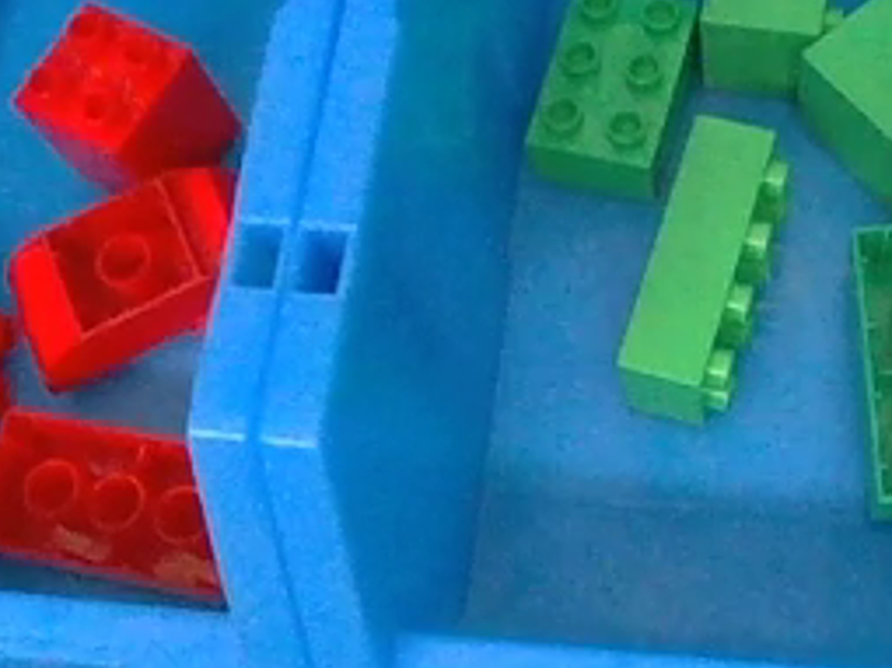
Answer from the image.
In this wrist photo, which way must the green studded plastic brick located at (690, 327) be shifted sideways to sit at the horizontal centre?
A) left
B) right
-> A
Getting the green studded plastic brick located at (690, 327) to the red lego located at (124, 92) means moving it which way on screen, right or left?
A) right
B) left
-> B
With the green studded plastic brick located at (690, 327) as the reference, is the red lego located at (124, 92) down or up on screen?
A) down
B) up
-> B
